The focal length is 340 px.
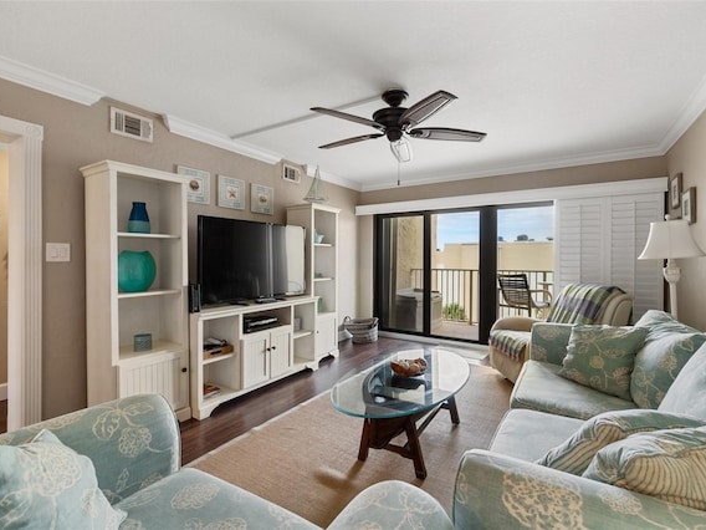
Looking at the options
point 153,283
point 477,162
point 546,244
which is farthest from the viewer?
point 546,244

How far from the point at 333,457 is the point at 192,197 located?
2.44 m

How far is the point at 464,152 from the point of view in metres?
3.61

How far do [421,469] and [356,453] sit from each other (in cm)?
44

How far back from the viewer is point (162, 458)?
1.30 metres

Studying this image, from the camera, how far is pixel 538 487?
2.50 ft

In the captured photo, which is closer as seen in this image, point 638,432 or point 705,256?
point 638,432

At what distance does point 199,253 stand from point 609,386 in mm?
3008

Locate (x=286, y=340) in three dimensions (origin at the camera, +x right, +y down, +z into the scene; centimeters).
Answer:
(-65, 75, 343)

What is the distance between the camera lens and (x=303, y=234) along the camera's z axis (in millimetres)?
3825

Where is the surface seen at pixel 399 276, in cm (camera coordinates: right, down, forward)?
(73, 18, 519)

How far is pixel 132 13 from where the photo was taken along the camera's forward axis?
168 cm

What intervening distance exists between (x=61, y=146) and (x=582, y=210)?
4.65m

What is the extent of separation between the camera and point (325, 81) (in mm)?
2232

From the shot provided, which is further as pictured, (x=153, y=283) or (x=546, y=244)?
(x=546, y=244)

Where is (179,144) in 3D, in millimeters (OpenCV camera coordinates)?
(-1484, -1035, 3020)

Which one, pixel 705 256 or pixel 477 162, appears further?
pixel 477 162

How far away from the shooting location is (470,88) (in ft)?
7.52

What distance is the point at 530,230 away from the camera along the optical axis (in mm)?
4151

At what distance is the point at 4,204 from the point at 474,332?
5284 mm

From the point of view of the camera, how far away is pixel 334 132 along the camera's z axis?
315 centimetres

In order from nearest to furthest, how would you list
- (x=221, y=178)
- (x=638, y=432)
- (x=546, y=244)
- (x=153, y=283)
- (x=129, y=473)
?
(x=638, y=432), (x=129, y=473), (x=153, y=283), (x=221, y=178), (x=546, y=244)

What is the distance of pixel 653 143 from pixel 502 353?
2.59 m
